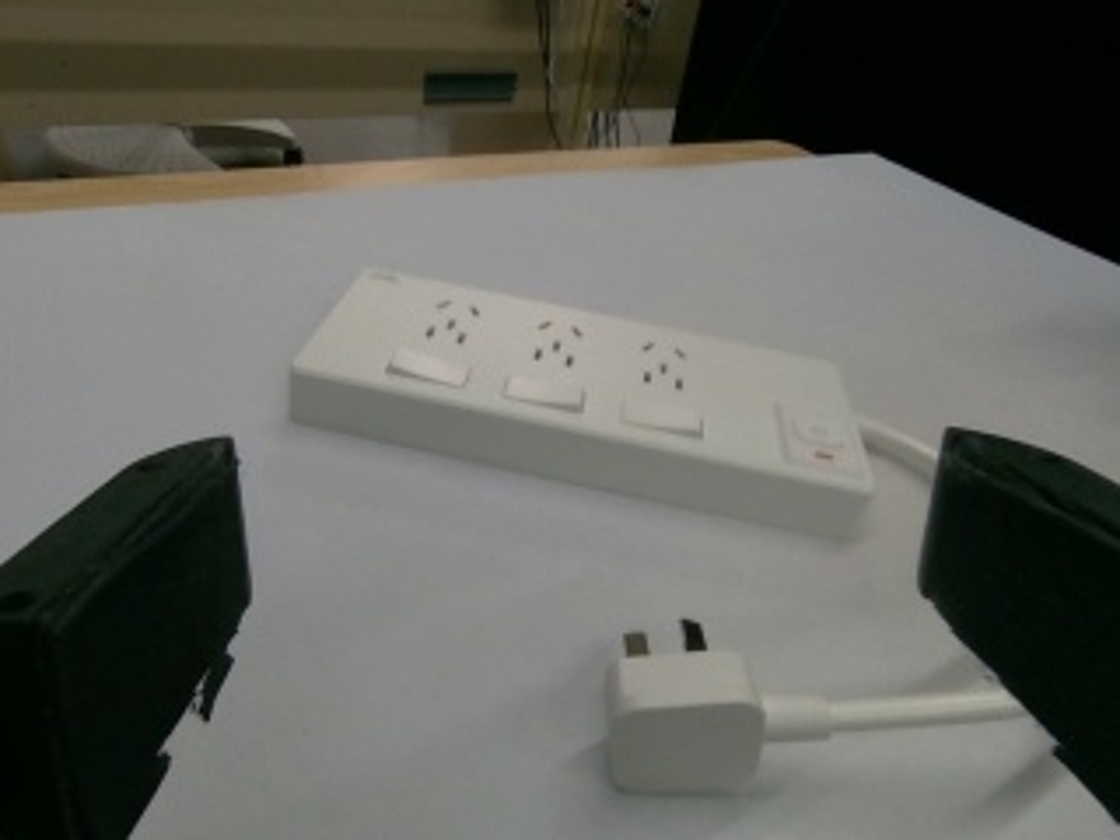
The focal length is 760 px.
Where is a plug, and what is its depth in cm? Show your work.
Location: (680, 708)
Opposite edges: (686, 621), (686, 792)
Apparent size = 792 - 621 = 171 px
Actual size ≈ 4.1 cm
Distance = focal length × actual size / apparent size = 760 × 4.1 / 171 = 18.2 cm
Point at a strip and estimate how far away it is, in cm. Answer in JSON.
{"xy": [586, 393], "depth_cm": 28.4}
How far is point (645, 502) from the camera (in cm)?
27.6
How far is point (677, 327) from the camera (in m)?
0.385
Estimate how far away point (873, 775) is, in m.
0.200
